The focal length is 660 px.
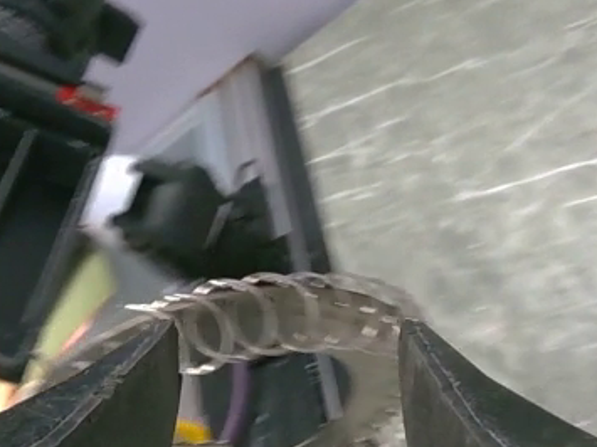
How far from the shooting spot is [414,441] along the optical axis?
0.416ft

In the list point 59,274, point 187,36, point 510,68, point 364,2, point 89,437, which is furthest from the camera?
point 187,36

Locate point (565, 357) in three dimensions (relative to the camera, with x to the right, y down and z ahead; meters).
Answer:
(0.168, 0.084, 0.406)

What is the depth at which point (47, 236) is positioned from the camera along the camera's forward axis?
209 millimetres

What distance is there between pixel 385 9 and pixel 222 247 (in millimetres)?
311

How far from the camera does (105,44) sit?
32.1 cm

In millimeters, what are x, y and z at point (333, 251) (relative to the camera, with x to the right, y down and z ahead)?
(31, 24, 577)

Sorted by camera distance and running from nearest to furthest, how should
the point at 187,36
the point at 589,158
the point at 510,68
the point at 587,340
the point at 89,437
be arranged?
1. the point at 89,437
2. the point at 587,340
3. the point at 589,158
4. the point at 510,68
5. the point at 187,36

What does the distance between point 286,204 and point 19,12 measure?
40.3 centimetres

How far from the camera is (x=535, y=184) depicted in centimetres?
47.8

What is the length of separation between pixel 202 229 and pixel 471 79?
26.0 centimetres

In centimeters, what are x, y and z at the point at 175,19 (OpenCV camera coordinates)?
(-13.7, -22.9, 75.1)

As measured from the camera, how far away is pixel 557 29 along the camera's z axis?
531 millimetres

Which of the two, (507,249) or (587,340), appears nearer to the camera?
(587,340)

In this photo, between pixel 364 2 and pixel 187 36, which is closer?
pixel 364 2

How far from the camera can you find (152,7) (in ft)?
2.42

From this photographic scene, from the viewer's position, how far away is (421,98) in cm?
59.4

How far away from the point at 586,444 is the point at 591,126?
0.44m

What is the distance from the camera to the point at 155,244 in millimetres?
508

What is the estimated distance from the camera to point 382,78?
0.64 meters

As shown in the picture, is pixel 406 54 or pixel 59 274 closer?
pixel 59 274

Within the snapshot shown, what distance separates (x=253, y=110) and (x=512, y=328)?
0.42 metres

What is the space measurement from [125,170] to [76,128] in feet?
1.01
